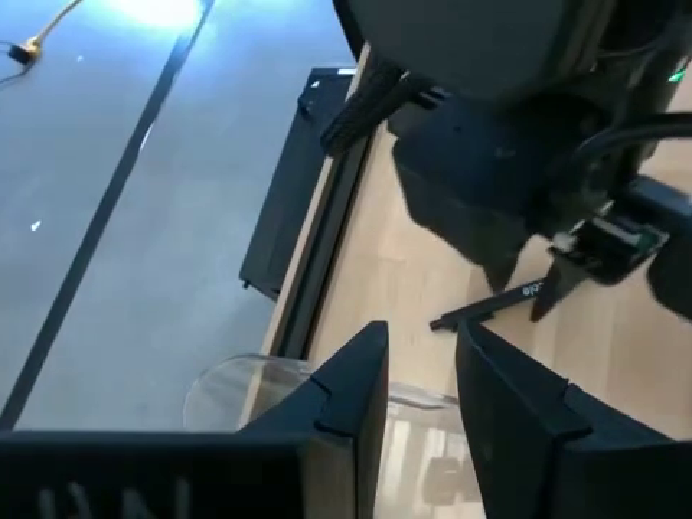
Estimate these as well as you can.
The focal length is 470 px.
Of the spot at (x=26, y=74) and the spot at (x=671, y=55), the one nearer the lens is the spot at (x=671, y=55).
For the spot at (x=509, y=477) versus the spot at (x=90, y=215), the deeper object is the spot at (x=90, y=215).
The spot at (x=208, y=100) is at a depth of 1.73 meters.
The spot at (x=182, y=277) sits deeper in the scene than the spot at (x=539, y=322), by 1.15 meters.
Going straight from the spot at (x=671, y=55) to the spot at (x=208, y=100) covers 1.78 meters.
